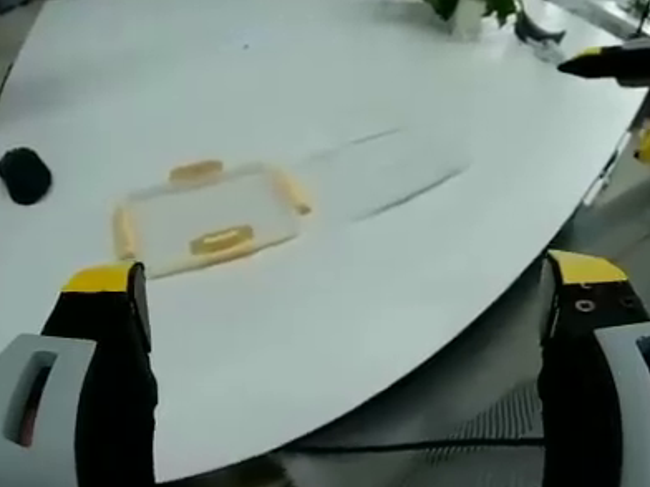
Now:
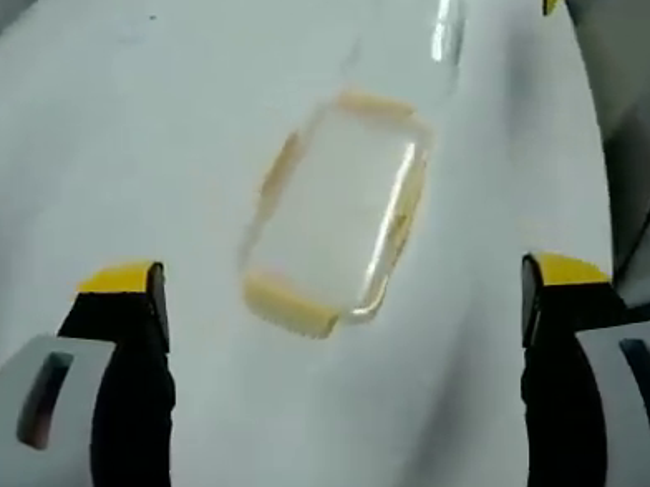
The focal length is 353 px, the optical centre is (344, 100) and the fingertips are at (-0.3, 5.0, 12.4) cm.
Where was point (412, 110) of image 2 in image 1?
[308, 211]
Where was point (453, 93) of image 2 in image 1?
[363, 220]
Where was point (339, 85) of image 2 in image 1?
[293, 164]
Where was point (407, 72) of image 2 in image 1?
[348, 188]
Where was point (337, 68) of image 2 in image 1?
[308, 155]
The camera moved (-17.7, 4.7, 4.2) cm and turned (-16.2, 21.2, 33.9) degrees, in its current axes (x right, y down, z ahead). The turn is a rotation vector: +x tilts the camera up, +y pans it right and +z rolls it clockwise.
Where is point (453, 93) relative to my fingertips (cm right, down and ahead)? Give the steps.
In image 1: (363, 220)
Lens distortion: small
Corrected for the turn = (363, 220) rotated by (16.2, -21.2, -33.9) degrees = (273, 129)
Shift in x = 273 - 453 = -180 px
Pixels from centre = 273 - 344 = -71 px
Depth = (focal length * move right - pixels from centre * move ahead) / shift = (353 * (-17.7) - (-71) * 4.2) / (-180) = (-6248.1 - (-298.2)) / (-180) = -5949.9 / (-180) = 33.1 cm
Right of the camera ≈ 10.6 cm
Down from the camera ≈ -0.7 cm
Offset = (right, down, depth) - fingertips = (10.6, -0.7, 33.1) - (-0.3, 5.0, 12.4) = (10.9, -5.7, 20.7) cm
Would the fingertips close on that exact spot? no
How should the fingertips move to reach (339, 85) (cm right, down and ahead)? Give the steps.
In image 1: (293, 164)
Lens distortion: small
Corrected for the turn = (293, 164) rotated by (16.2, -21.2, -33.9) degrees = (177, 129)
Shift in x = 177 - 339 = -162 px
Pixels from centre = 177 - 344 = -167 px
Depth = (focal length * move right - pixels from centre * move ahead) / shift = (353 * (-17.7) - (-167) * 4.2) / (-162) = (-6248.1 - (-701.4)) / (-162) = -5546.7 / (-162) = 34.2 cm
Right of the camera = (x - centre x) * depth / focal length = (339 - 344) * 34.2 / 353 = -0.5 cm
Down from the camera = (y - centre y) * depth / focal length = (85 - 100) * 34.2 / 353 = -1.5 cm
Offset = (right, down, depth) - fingertips = (-0.5, -1.5, 34.2) - (-0.3, 5.0, 12.4) = (-0.2, -6.5, 21.8) cm
Would the fingertips close on that exact spot? no
